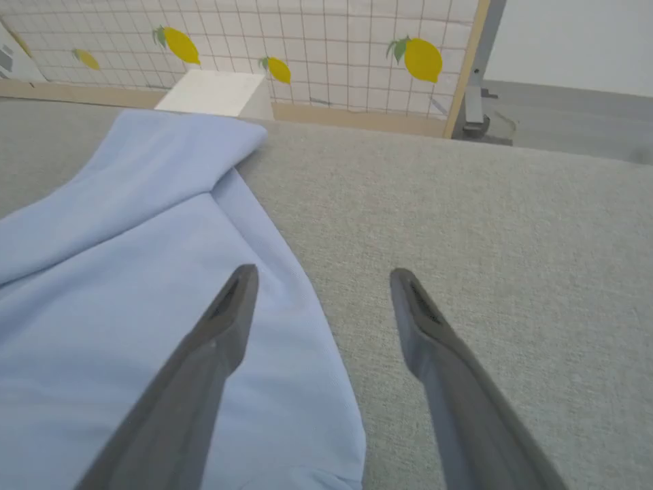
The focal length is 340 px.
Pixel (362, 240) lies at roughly 25.0cm from the camera.
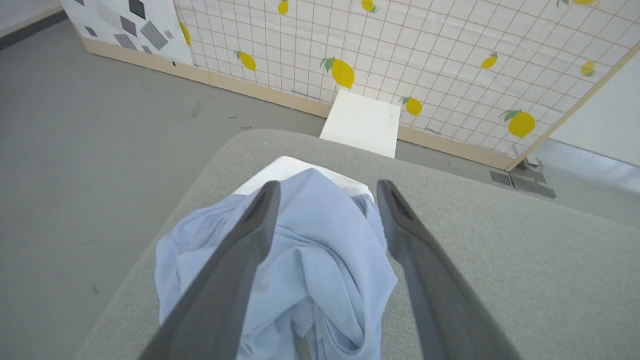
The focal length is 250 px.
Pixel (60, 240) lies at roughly 62.9cm from the camera.
